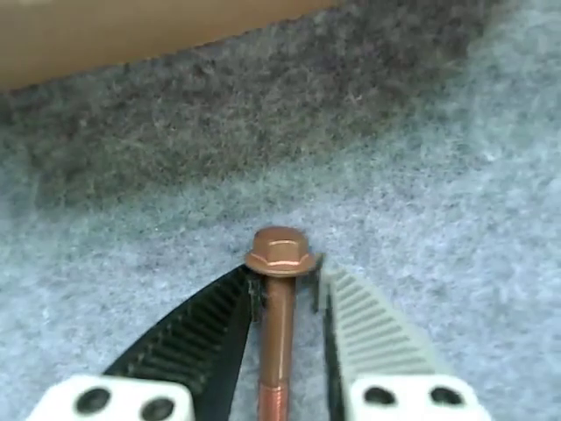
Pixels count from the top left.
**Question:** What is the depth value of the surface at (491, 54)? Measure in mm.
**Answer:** 104 millimetres

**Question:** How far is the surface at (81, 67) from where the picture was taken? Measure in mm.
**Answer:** 99 millimetres

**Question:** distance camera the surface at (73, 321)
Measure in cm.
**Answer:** 11.7 centimetres

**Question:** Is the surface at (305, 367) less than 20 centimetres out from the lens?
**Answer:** yep

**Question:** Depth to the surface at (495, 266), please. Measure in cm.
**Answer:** 11.7 centimetres

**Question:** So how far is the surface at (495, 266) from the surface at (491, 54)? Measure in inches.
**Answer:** 2.3 inches

